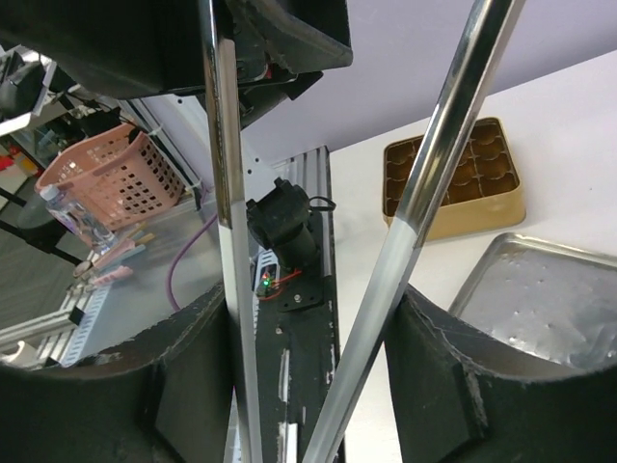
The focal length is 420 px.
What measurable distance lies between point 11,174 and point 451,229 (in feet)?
16.300

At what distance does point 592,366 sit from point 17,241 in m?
4.292

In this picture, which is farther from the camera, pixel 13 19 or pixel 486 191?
pixel 486 191

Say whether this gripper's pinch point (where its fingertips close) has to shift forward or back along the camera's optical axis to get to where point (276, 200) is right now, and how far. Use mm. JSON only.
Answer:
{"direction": "forward", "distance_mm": 406}

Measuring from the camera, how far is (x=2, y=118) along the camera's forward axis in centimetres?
65.2

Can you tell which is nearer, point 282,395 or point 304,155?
point 282,395

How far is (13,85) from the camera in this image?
633 millimetres

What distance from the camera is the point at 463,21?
71.0cm

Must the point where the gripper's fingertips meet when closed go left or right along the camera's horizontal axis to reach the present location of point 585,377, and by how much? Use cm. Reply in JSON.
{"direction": "right", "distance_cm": 2.1}

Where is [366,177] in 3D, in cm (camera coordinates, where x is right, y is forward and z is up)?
(10.4, 74.2, 9.7)

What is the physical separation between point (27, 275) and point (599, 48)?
3.459 m

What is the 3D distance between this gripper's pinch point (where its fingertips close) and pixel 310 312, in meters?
0.434

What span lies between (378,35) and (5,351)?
91.3 centimetres

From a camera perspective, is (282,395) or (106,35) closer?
(106,35)

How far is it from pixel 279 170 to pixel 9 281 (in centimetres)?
307.4

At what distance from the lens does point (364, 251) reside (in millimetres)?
618

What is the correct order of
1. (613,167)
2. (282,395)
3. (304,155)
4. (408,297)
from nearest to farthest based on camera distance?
(408,297) → (282,395) → (613,167) → (304,155)

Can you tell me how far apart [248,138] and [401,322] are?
2.675 feet

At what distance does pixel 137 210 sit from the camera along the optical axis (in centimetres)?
94.3

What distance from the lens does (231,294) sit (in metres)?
0.109

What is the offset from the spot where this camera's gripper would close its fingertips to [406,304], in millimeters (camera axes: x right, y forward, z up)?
(23, -45, -1)

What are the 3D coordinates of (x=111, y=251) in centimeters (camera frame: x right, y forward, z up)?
(-41.9, 89.2, -4.2)

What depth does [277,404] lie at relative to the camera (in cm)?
49.5

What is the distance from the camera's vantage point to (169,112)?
82.7 cm

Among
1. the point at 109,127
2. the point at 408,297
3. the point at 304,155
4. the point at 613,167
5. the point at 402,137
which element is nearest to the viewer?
the point at 408,297

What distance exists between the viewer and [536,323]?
0.434 meters

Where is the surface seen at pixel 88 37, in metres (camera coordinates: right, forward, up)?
(-0.056, 0.106, 0.049)
